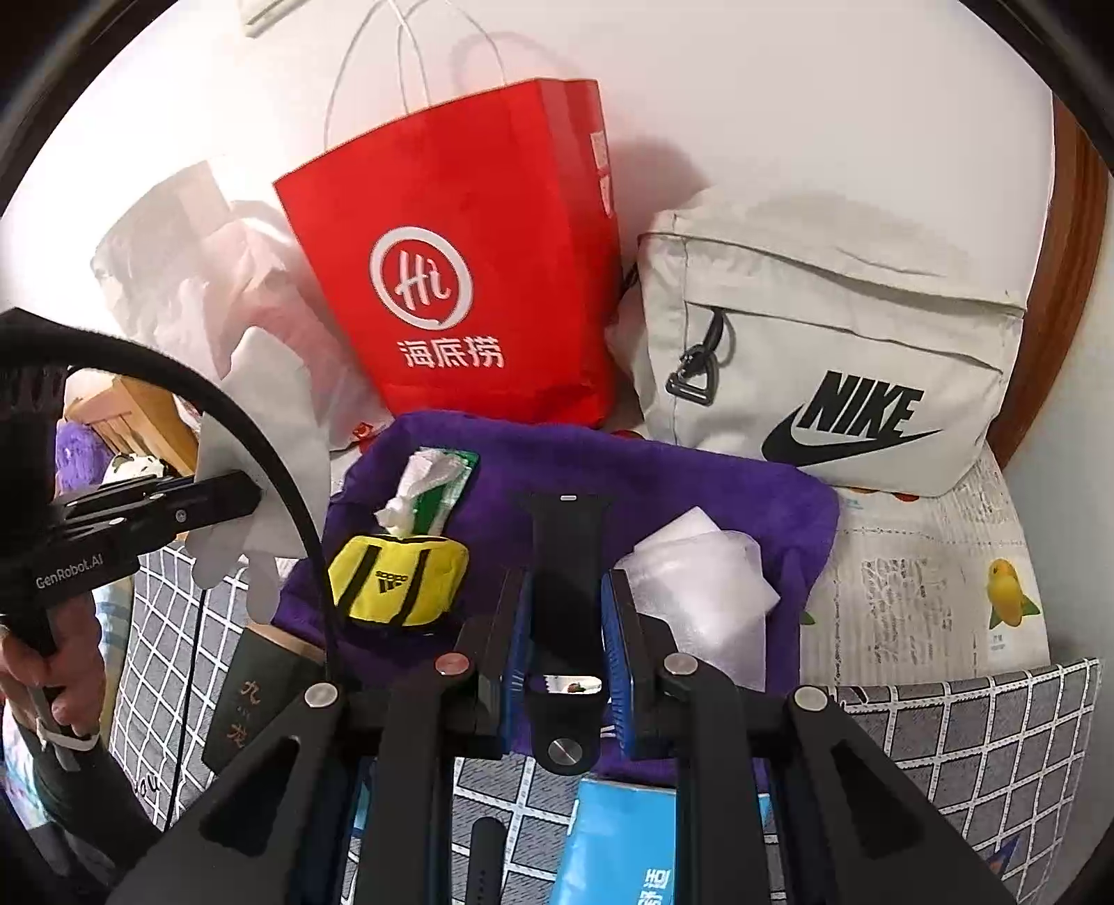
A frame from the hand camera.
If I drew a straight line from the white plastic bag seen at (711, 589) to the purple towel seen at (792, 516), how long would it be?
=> Close to 7.8 cm.
